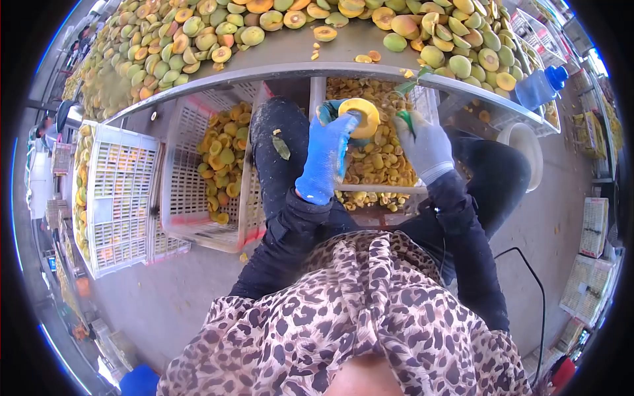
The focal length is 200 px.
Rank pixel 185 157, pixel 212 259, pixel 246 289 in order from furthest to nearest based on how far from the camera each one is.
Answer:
pixel 212 259 → pixel 185 157 → pixel 246 289

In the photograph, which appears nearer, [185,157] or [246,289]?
[246,289]

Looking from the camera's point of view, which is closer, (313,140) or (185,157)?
(313,140)

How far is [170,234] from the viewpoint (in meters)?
0.518

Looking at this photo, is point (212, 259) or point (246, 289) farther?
point (212, 259)

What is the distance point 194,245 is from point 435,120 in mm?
1099

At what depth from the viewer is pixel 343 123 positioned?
255 millimetres

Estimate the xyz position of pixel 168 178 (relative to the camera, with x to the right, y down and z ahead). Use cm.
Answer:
(-51.8, -5.8, 53.9)

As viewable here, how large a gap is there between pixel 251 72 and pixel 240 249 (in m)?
0.430

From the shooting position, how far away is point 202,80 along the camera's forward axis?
1.183ft

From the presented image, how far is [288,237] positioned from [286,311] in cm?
11.7

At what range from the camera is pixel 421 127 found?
0.252 meters

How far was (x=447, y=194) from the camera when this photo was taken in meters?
0.238

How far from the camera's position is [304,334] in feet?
0.478

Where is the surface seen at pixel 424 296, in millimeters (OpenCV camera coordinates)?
(105, 103, 170)

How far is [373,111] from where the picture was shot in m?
0.264

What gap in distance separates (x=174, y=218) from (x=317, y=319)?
0.680m

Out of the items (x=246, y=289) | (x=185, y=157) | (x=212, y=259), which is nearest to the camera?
(x=246, y=289)

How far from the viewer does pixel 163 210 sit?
0.526 m

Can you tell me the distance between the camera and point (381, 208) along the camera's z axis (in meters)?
0.762

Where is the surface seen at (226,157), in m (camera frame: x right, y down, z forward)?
(-0.352, -0.139, 0.683)

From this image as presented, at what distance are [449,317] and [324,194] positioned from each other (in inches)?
8.47

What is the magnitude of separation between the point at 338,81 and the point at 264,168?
549mm
